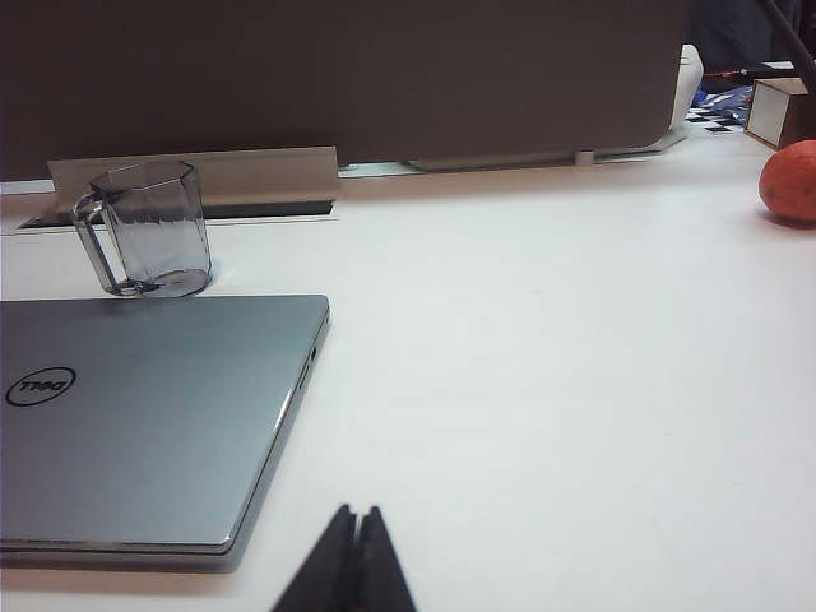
**Question:** Looking down the gripper's axis, how far ahead of the tips is the laptop located at (139,407)?
**Answer:** 0.196 m.

**Question:** you're the gripper. is the cup located at (154,228) less than 0.3 m from your fingertips? (yes/no)
**Answer:** No.

**Question:** Is the gripper more to the left than the laptop located at (139,407) is? (yes/no)
**Answer:** No.

